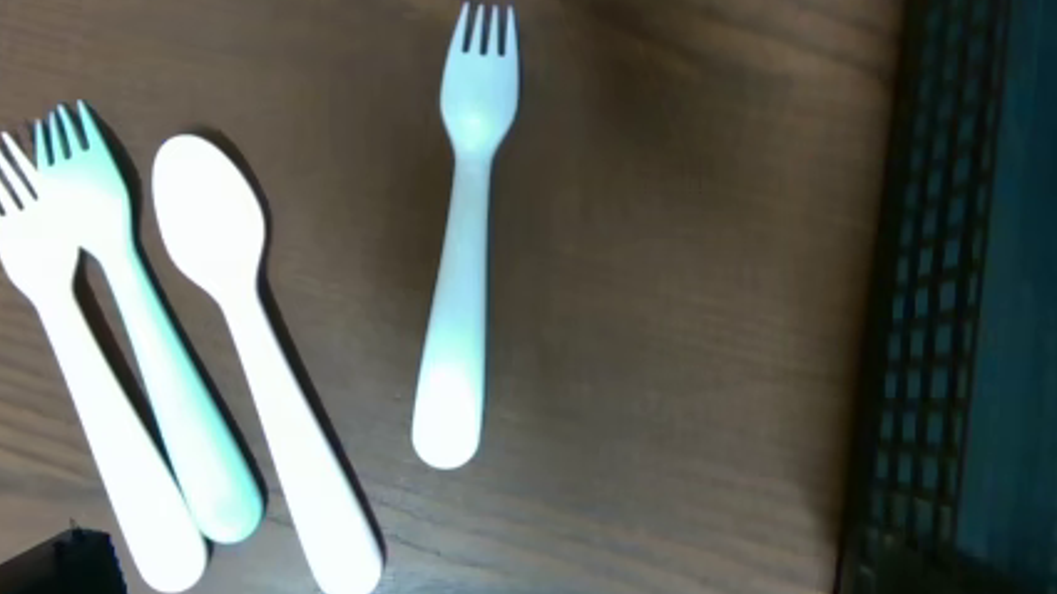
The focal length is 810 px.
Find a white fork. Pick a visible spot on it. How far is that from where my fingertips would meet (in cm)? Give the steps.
Where the fingertips would meet: at (478, 576), depth ≈ 9.5 cm
White fork: at (483, 55), depth ≈ 27.6 cm
Ahead = object depth - fingertip depth = 27.6 - 9.5 = 18.1 cm
Right of the fingertips ≈ 0.0 cm
Down from the fingertips ≈ -11.4 cm
Straight-line distance = sqrt(ahead^2 + right^2 + down^2) = sqrt(18.1^2 + 0.0^2 + (-11.4)^2) = 21.4 cm
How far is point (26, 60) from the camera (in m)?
0.283
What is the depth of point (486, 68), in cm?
27.4
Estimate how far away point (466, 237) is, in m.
0.272
